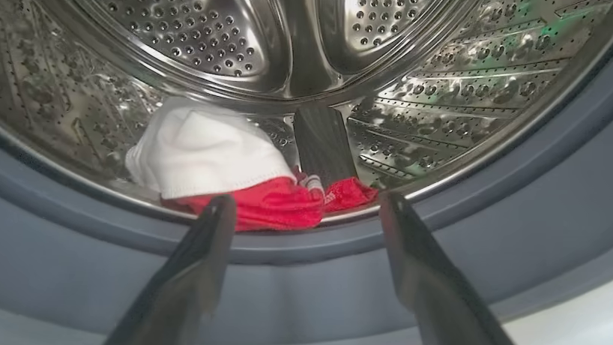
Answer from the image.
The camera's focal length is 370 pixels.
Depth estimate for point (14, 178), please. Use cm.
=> 17.5 cm
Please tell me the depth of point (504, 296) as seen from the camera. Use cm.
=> 16.0 cm
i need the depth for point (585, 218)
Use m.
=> 0.145 m
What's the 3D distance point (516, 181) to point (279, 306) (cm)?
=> 13.2 cm
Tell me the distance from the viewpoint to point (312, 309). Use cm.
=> 19.4 cm
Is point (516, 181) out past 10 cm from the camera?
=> Yes
